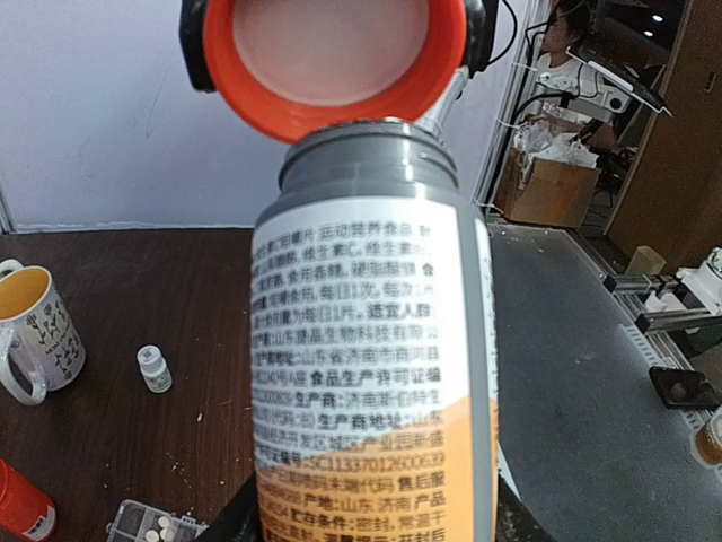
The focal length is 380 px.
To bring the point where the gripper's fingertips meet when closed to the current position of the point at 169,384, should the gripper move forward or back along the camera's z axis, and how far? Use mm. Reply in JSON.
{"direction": "forward", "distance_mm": 272}

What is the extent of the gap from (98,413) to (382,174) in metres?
0.42

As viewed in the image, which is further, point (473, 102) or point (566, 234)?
point (566, 234)

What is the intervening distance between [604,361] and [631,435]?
0.13 metres

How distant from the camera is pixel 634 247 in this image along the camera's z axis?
7.735ft

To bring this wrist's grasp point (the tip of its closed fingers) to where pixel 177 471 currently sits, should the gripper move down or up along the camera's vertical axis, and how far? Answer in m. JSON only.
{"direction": "down", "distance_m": 0.124}

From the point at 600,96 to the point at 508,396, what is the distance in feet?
1.98

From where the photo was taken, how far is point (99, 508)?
0.24 metres

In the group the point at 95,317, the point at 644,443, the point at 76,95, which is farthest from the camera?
the point at 76,95

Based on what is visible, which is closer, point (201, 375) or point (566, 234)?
point (201, 375)

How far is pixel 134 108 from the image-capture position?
0.51 metres

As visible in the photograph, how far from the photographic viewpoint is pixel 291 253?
6.1 centimetres

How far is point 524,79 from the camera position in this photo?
0.57 meters

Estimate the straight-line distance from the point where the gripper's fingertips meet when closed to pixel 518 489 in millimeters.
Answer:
320

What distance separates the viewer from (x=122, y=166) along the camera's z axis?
56.6 centimetres

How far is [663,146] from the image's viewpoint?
6.561 ft

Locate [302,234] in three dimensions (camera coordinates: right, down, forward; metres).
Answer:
(-0.011, -0.008, 0.060)

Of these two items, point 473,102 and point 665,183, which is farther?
point 665,183

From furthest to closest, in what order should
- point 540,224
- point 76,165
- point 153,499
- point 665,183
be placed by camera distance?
1. point 665,183
2. point 540,224
3. point 76,165
4. point 153,499

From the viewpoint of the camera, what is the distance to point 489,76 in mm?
584

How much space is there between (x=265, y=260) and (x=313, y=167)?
0.02 m

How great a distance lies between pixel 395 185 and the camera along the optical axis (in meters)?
0.06

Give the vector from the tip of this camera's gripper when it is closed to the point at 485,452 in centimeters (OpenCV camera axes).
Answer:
(1.8, -2.5, -3.6)

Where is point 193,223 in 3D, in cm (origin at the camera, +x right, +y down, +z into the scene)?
(-33.8, -11.4, 66.4)

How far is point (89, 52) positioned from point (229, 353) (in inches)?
21.66

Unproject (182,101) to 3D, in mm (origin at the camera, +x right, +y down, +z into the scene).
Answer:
(-310, -299, 523)

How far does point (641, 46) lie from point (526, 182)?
3414 millimetres
